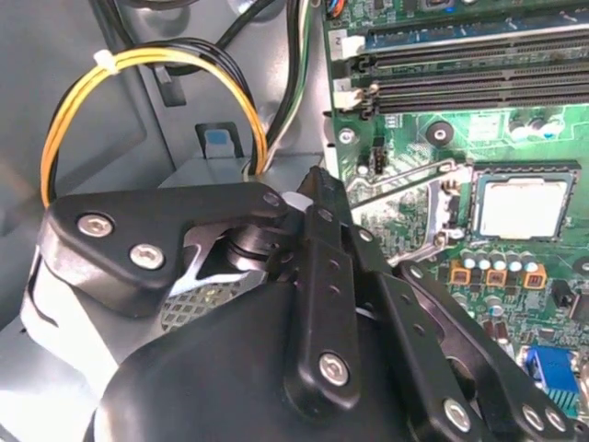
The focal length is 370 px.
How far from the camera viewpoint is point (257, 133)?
15.9 centimetres

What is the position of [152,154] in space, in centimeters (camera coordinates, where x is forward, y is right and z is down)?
(21.2, -8.2, -3.7)

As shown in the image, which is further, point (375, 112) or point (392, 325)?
point (375, 112)

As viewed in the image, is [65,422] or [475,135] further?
[475,135]

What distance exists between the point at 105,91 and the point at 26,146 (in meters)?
0.05

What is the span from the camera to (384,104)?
0.16 meters

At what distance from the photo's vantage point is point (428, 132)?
0.550ft

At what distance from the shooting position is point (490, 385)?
0.09 m

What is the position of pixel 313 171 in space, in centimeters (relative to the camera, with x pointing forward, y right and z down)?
(15.7, 0.9, -2.0)

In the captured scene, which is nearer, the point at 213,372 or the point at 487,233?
the point at 213,372

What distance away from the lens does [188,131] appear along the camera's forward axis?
0.21 meters

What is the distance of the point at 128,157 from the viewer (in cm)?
19.3

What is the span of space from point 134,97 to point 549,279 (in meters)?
0.25

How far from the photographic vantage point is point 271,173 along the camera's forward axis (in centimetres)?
18.9

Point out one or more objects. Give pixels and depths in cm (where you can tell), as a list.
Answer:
- pale silver square [523, 205]: 16.9 cm
- thin wire lever [409, 171]

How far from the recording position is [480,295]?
0.701 ft
